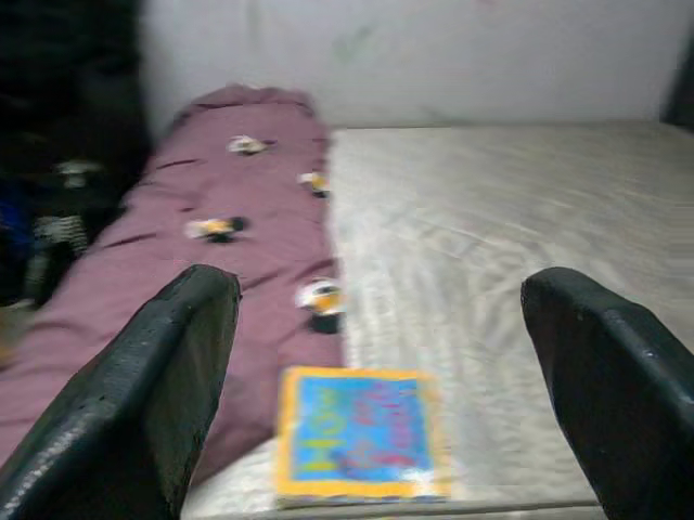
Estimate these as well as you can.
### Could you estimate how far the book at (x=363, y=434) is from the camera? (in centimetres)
49.9 centimetres

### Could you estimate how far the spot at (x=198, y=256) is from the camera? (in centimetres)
80.6 centimetres

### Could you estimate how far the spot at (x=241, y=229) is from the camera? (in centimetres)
88.4 centimetres

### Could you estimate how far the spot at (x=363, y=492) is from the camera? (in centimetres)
44.8 centimetres

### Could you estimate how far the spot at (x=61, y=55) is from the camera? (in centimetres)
101.6 centimetres

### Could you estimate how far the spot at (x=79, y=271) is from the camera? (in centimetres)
79.7 centimetres

